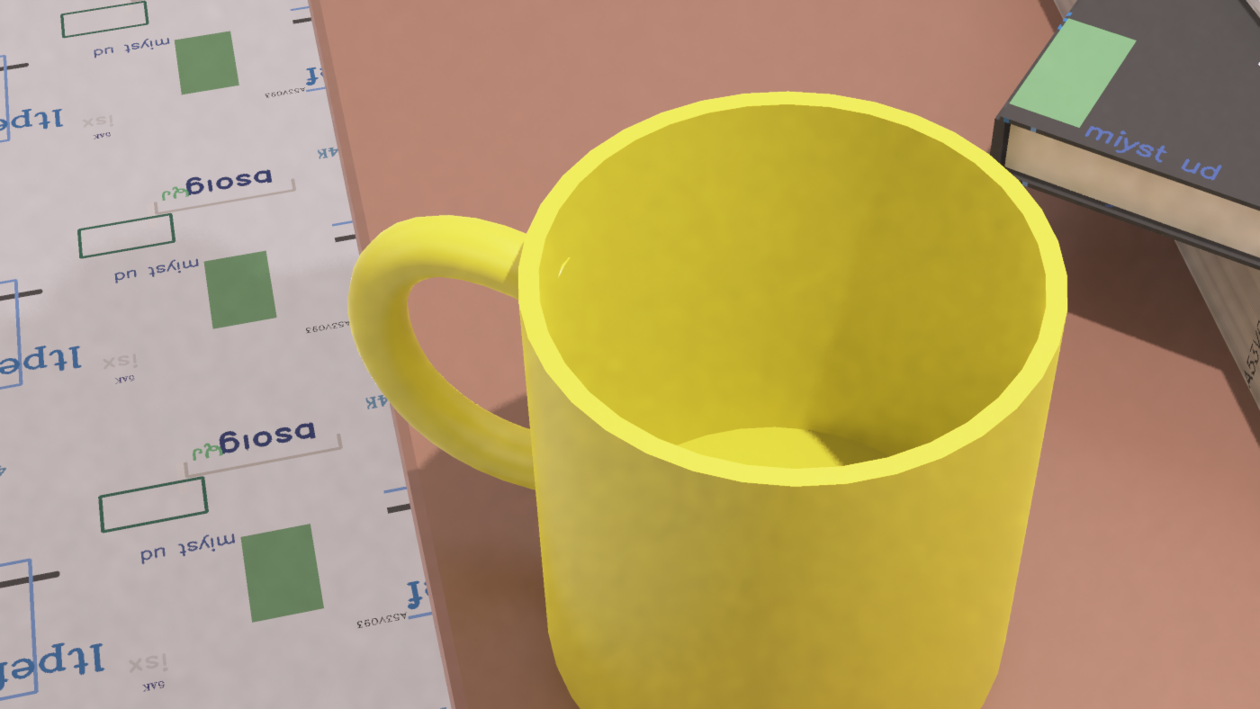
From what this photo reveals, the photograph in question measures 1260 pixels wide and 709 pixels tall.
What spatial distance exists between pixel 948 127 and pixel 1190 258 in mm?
61

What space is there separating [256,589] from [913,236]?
3.771ft

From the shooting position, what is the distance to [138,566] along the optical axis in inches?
57.43

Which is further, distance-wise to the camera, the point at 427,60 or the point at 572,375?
the point at 427,60

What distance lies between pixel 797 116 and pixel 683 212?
0.025 metres

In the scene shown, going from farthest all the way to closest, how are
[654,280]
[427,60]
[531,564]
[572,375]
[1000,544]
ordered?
[427,60] → [531,564] → [654,280] → [1000,544] → [572,375]

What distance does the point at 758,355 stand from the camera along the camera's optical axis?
1.245ft

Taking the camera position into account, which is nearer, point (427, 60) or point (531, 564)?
point (531, 564)

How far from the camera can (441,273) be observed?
13.21 inches

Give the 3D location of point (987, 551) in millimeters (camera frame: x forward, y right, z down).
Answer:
(316, 53, 29)

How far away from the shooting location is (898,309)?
0.361m

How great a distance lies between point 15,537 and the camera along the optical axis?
147.8 centimetres

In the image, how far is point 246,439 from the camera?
1.532 meters

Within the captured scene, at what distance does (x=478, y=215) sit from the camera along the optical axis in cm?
43.9

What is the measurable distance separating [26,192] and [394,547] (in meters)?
0.481

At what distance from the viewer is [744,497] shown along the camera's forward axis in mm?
288

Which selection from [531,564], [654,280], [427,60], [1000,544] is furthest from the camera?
[427,60]

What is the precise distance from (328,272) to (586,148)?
1211 mm

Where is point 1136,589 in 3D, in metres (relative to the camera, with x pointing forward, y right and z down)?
(0.373, 0.088, 0.041)

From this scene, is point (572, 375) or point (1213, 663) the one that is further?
point (1213, 663)

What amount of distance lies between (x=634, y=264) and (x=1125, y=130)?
99mm

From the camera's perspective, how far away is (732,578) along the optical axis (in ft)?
0.992

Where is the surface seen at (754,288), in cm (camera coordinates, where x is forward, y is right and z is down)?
(36.7, 2.1, -1.1)
